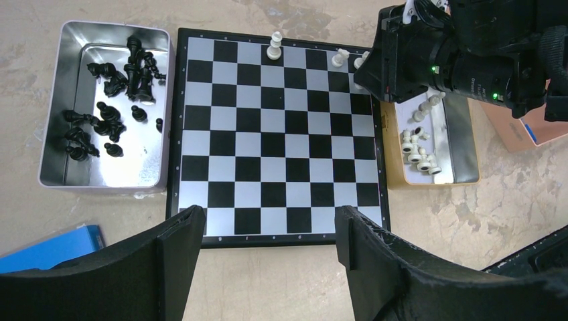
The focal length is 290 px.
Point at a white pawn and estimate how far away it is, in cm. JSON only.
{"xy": [272, 51], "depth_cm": 38.5}
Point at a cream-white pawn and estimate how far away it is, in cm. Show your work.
Pixel: (422, 165)
Endpoints: (423, 148), (423, 171)
Size in pixels = 171 − 148 = 23 px
True size ≈ 3.4 cm
Depth = focal length × true size ÷ size in pixels = 290 × 3.4 ÷ 23 = 42.9 cm
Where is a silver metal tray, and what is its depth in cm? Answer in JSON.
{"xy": [132, 173], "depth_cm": 34.3}
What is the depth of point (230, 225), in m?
0.34
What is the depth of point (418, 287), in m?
0.06
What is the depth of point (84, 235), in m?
0.30
